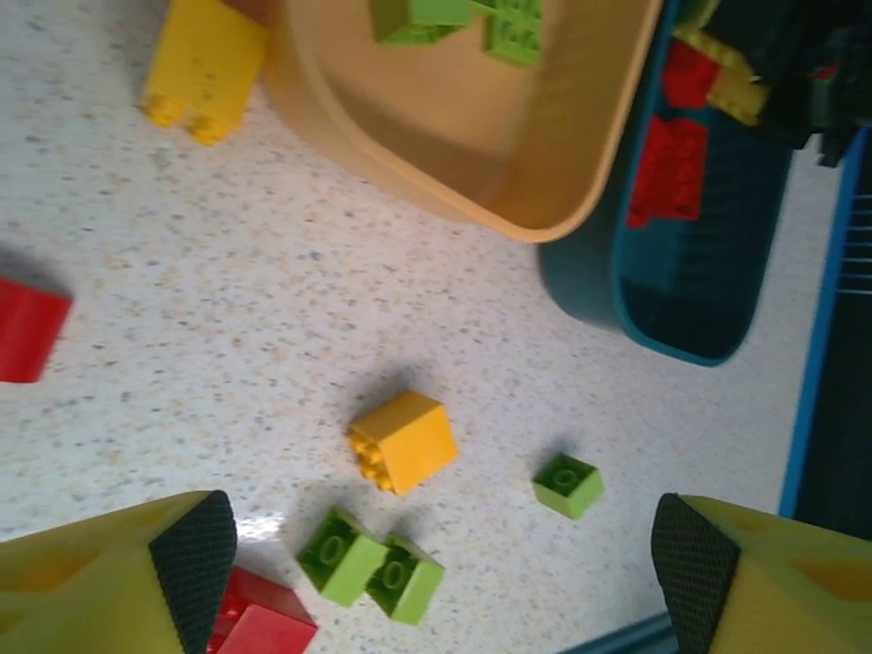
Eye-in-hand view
Sliding a ruler held flat across the picture from its bottom edge upward, which of the orange-yellow brick at (x=401, y=442) or the yellow brick at (x=210, y=53) does the ruler reach first? Return JSON.
=> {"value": "the orange-yellow brick"}
If you push the yellow brick at (x=210, y=53) sideways from its right side, as seen from the camera, does it move away from the gripper or toward the gripper? Return JSON.
=> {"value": "away from the gripper"}
Suppose the robot is aiming for the yellow brick at (x=210, y=53) but is positioned above the orange-yellow brick at (x=401, y=442) by mistake. To fix this, should it move left or right? Return JSON.
=> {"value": "left"}
